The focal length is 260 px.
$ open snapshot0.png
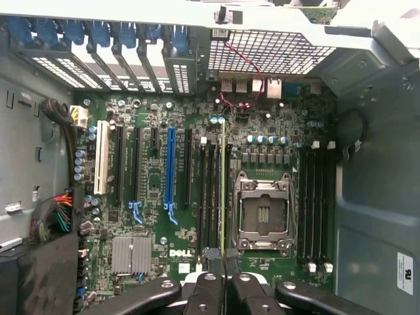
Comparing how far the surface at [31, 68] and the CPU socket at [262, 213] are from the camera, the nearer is the surface at [31, 68].
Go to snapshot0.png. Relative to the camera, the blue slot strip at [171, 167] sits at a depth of 31 centimeters.
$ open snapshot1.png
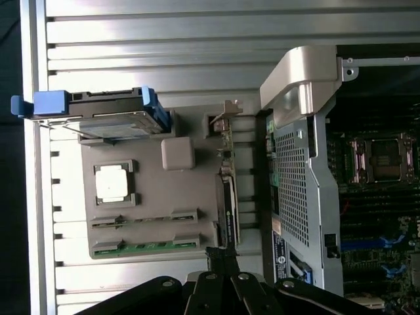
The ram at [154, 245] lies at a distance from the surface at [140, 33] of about 31 centimeters.
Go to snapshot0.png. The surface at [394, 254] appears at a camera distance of 23 centimeters.
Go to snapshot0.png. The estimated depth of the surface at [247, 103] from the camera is 31 centimeters.
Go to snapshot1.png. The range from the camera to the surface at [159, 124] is 29 centimeters.
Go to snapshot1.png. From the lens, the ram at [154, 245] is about 35 centimeters away.
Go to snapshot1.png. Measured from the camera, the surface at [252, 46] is 39 centimeters away.
